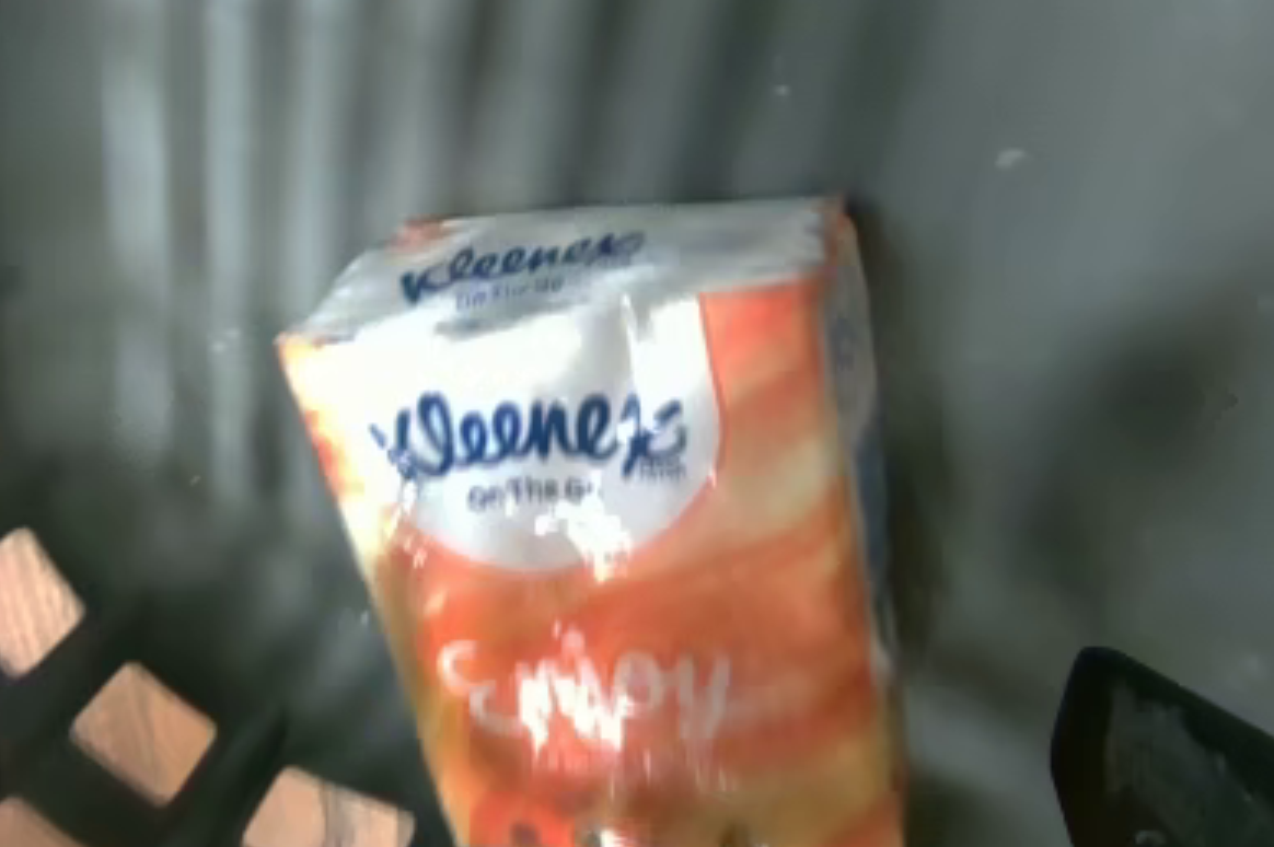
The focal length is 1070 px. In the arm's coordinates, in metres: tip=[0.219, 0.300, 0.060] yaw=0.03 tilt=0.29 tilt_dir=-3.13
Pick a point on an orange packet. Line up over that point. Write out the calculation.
Orange packet: at (582, 375)
Spot straight below the gripper: (550, 621)
Offset right in the image ≈ 0.002 m
Offset up in the image ≈ 0.028 m
Image right, in the arm's axes = (cos(yaw), sin(yaw)) = (cos(0.03), sin(0.03)) = (1.000, 0.030)
Image up, in the arm's axes = (-sin(yaw), cos(yaw)) = (-0.030, 1.000)
Move = offset right × image right + offset up × image up = 0.002 × (1.000, 0.030) + 0.028 × (-0.030, 1.000) = (0.001, 0.028) m
Goal = tip + move = (0.219, 0.300) + (0.001, 0.028) = (0.220, 0.328) m
Distance to move = √(0.001² + 0.028²) = 0.028 m
Lined up before moving (within 0.02 m)? 0.028 ≥ 0.02, so no
